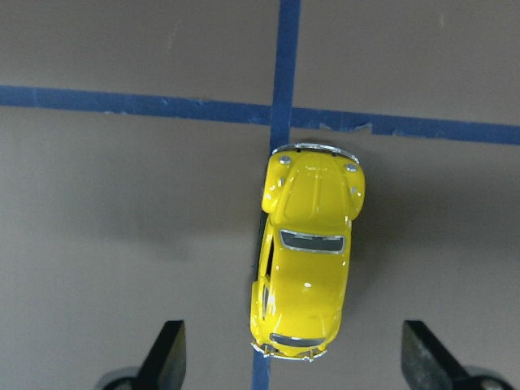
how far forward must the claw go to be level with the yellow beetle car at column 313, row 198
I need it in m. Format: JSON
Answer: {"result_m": 0.010}
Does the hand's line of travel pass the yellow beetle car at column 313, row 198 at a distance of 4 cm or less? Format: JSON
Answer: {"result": false}
